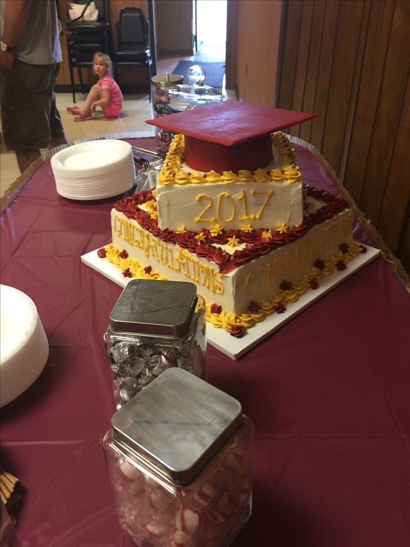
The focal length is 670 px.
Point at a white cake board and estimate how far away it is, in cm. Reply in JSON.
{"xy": [262, 327], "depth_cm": 98.6}
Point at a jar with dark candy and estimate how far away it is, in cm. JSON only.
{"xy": [154, 334], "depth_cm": 77.6}
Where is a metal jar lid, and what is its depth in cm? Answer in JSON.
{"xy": [177, 424], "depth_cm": 66.8}
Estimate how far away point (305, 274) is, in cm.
109.3
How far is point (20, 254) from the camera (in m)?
1.19
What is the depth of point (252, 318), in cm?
99.7
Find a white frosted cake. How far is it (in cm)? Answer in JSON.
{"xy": [234, 235], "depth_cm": 103.0}
